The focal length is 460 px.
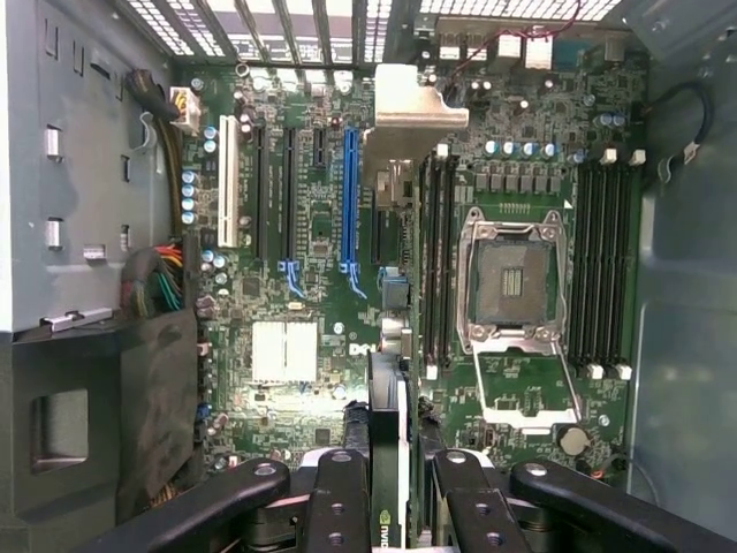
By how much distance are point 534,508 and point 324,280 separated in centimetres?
23.6

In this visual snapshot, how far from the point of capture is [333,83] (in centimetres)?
30.7

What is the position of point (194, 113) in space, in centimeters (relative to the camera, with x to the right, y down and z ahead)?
(-11.3, -10.9, 29.3)

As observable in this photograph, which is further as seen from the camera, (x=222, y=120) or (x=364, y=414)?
(x=222, y=120)

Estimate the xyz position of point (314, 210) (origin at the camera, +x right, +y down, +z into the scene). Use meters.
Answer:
(-0.036, -0.049, 0.312)

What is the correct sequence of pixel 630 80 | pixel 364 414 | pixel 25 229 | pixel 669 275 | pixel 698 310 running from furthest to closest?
pixel 630 80 > pixel 669 275 > pixel 698 310 > pixel 25 229 > pixel 364 414

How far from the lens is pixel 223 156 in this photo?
0.297 meters

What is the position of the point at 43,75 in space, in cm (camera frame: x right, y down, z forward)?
(-13.3, -8.5, 18.4)

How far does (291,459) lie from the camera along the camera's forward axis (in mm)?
323

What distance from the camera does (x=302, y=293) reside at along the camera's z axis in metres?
0.314

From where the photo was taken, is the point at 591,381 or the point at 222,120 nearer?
the point at 222,120

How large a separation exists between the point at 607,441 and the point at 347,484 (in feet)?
1.006

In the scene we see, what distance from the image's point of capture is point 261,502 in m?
0.090

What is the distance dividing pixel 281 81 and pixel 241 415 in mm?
233

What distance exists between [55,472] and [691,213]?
359 mm

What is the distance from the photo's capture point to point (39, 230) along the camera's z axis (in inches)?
7.24

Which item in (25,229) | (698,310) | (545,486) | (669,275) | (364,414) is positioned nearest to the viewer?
(545,486)

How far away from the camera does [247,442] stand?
321mm

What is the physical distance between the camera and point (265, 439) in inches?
12.66

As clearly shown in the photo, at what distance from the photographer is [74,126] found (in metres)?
0.204

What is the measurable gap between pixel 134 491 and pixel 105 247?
0.123 meters

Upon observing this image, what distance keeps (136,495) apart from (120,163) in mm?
174

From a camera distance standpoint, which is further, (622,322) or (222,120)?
(622,322)
